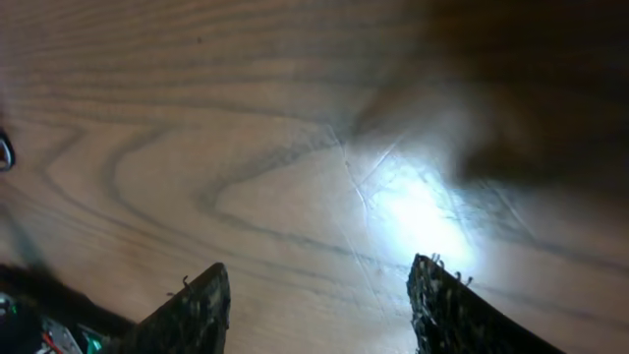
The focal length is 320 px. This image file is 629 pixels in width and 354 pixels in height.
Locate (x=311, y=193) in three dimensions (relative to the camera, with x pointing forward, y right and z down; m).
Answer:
(0.145, 0.000, 0.008)

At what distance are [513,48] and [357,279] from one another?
0.113 m

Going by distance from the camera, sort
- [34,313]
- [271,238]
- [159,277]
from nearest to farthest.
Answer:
[271,238] < [159,277] < [34,313]

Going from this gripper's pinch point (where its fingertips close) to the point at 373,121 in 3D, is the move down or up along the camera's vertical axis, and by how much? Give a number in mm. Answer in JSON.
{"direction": "up", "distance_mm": 55}

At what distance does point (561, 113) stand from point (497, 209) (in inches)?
1.43

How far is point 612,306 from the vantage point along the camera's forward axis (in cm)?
10.6

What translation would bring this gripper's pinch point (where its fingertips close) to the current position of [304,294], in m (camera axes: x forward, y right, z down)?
(0.082, -0.004, 0.031)

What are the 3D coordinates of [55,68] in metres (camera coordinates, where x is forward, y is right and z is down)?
(0.196, -0.159, -0.067)

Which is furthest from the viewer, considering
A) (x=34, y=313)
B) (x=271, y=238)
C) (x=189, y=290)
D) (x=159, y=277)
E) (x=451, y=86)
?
(x=34, y=313)

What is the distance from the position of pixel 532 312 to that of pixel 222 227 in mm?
152

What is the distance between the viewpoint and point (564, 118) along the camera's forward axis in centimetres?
9.1

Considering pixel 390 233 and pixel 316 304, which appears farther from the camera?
pixel 316 304

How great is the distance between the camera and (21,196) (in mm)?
314

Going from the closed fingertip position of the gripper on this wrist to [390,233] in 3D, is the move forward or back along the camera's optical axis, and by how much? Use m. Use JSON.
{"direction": "forward", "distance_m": 0.039}

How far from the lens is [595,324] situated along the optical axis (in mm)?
111

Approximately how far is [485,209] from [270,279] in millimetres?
122

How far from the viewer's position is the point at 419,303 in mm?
82

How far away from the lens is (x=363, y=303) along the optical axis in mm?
159

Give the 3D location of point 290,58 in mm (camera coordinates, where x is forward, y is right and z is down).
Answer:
(122, -8, -45)

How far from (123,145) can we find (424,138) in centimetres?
17.8

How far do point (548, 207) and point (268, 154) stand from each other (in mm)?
108

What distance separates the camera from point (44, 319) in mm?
359

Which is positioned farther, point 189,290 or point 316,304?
point 316,304

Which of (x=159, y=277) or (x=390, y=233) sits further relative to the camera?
(x=159, y=277)

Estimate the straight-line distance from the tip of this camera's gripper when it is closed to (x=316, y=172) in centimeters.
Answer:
5.7

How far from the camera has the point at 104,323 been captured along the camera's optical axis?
333mm

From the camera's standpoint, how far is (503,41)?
90mm
